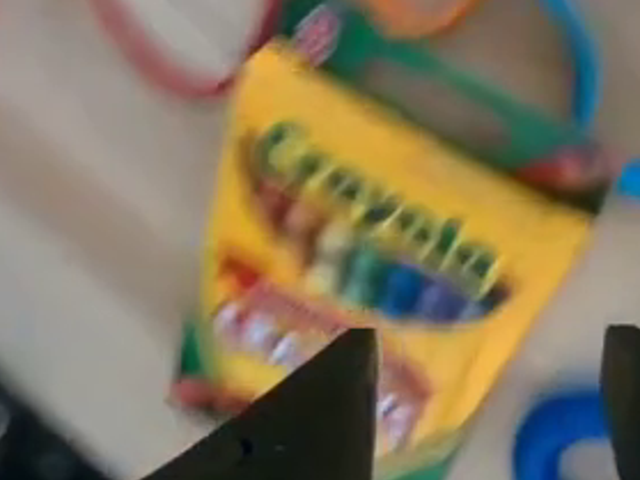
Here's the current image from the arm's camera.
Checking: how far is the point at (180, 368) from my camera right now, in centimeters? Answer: 19.2cm
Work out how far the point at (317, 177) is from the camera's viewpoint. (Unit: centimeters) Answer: 14.5cm
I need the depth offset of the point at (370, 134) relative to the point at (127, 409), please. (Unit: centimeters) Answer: -9.5cm
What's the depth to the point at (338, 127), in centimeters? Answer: 13.9cm
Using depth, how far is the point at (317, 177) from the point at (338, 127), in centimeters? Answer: 1.1cm
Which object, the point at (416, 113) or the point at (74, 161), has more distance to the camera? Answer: The point at (74, 161)
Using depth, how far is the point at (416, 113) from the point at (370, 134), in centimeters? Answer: 1.0cm
